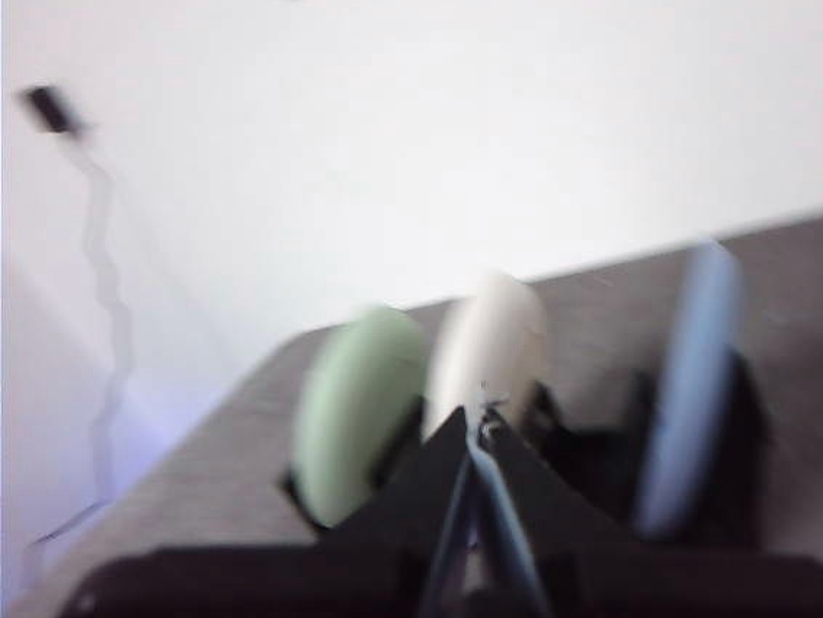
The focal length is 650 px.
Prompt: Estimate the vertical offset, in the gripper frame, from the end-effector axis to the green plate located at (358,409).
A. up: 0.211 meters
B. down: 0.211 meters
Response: B. down: 0.211 meters

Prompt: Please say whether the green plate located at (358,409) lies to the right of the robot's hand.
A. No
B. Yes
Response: A. No

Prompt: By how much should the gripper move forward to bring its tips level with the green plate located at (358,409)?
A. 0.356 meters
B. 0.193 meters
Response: A. 0.356 meters

